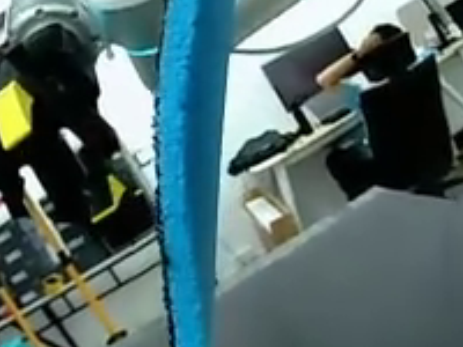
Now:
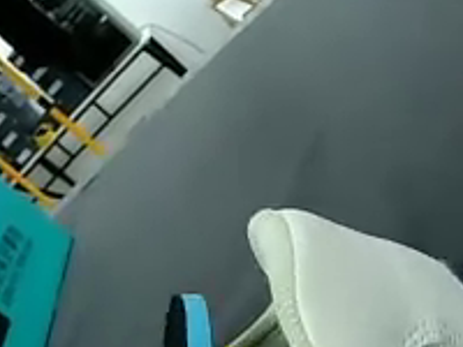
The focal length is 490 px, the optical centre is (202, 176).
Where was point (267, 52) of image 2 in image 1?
[291, 295]
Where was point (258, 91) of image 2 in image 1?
[277, 339]
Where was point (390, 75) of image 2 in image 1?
out of view
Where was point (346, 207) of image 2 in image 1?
out of view
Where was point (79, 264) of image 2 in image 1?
out of view
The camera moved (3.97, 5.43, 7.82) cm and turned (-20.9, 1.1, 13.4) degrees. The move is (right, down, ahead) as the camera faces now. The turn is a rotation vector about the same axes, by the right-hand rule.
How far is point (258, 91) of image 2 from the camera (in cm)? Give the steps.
Same point in image 1: (277, 339)
Lens distortion: too large to triangulate
Estimated depth ≈ 54.4 cm
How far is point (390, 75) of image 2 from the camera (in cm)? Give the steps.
Same point in image 1: out of view, so can't triangulate
Estimated depth ≈ 35.0 cm
